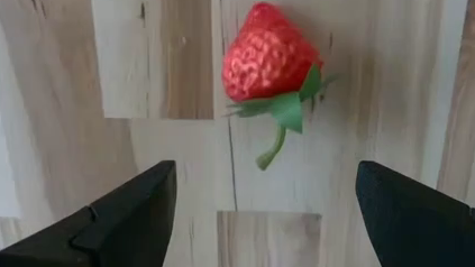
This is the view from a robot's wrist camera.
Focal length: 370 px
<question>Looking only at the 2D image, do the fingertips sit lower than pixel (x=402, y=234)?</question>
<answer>No.</answer>
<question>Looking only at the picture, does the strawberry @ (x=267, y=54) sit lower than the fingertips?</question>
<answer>No.</answer>
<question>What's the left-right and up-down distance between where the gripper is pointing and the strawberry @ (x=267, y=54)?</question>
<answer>0.003 m left, then 0.036 m up.</answer>
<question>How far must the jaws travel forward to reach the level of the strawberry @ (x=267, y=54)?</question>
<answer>0.012 m.</answer>
